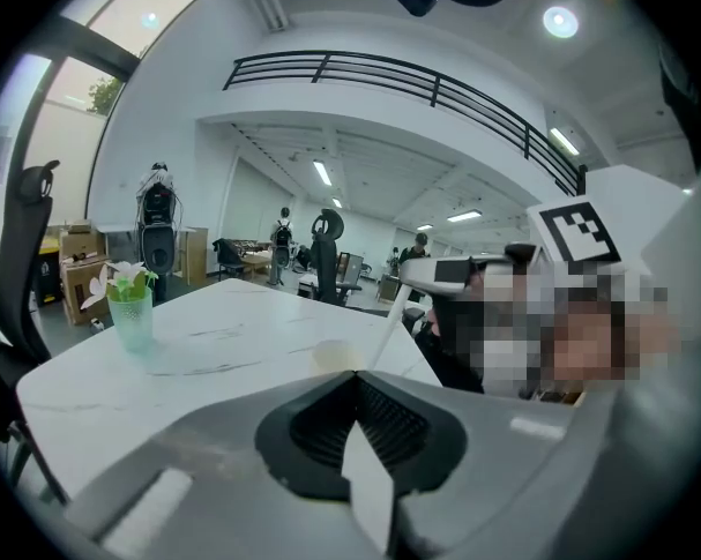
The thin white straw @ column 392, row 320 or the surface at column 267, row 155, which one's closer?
thin white straw @ column 392, row 320
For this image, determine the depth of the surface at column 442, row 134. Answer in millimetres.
1429
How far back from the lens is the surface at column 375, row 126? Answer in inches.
60.4
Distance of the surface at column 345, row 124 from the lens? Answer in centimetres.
161.0
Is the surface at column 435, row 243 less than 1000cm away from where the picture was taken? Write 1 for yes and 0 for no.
1
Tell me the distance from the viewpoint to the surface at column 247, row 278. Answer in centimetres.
328.3
